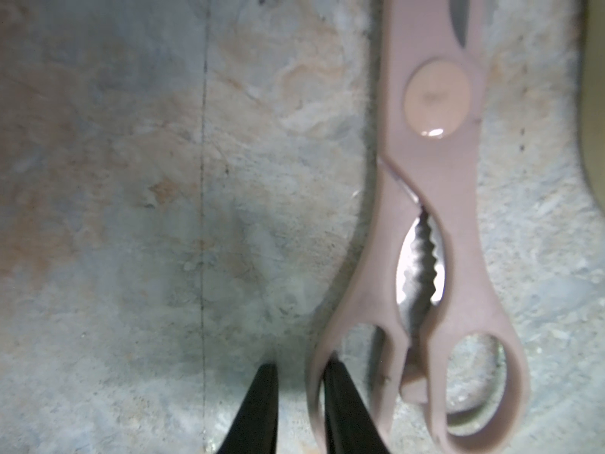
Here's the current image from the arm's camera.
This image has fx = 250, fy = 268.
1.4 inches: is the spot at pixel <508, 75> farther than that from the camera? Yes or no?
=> Yes
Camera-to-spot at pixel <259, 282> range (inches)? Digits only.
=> 3.4
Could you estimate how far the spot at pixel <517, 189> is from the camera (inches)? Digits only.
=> 3.0
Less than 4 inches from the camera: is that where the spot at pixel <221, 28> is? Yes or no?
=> Yes
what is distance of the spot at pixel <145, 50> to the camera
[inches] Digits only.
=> 2.7
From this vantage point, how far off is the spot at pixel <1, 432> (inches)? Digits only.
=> 4.2
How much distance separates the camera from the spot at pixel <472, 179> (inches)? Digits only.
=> 2.8
